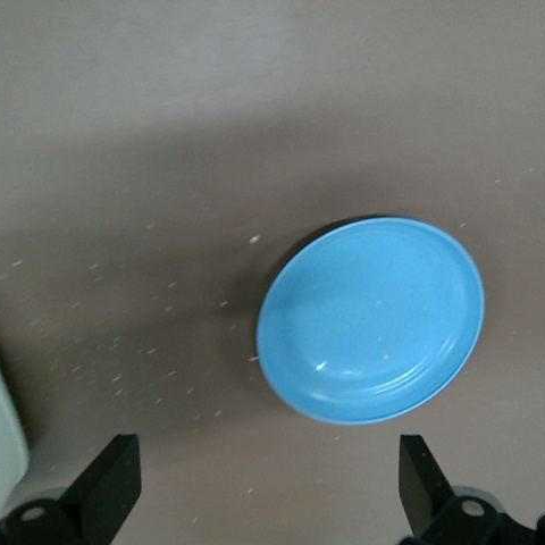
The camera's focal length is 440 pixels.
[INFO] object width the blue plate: 0.200 m
